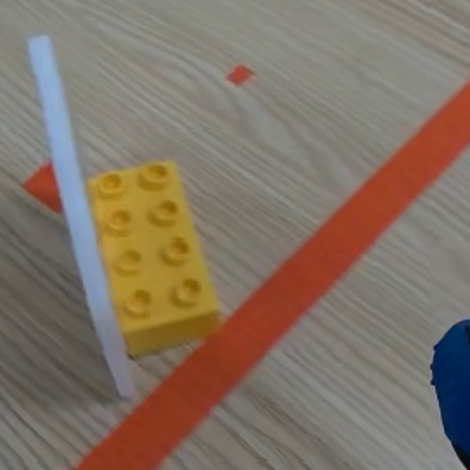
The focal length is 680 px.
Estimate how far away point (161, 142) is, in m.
0.274
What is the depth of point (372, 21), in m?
0.295
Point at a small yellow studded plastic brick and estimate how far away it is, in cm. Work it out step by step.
Position in the image: (165, 301)
Edges: (129, 170), (176, 343)
Size in the image = √((176 − 129)² + (343 − 170)²) = 179 px
True size ≈ 6.2 cm
Distance from the camera = focal length × true size / size in the image = 680 × 6.2 / 179 = 23.6 cm
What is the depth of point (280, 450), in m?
0.217
